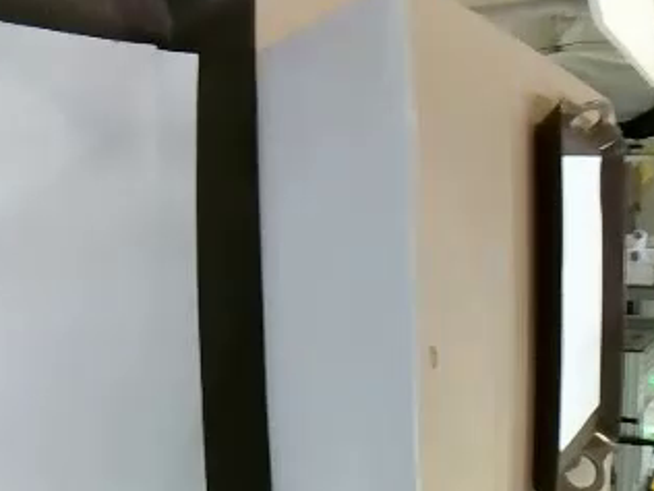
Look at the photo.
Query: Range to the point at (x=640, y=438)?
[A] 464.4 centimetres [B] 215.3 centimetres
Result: B
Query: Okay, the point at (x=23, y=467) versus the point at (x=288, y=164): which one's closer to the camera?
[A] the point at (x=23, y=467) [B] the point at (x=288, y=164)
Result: A
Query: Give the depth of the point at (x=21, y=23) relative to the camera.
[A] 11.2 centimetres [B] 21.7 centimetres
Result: B
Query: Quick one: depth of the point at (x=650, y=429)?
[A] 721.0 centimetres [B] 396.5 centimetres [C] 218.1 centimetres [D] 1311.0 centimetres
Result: C
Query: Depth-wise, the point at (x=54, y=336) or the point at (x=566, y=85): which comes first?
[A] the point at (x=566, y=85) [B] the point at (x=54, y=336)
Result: B
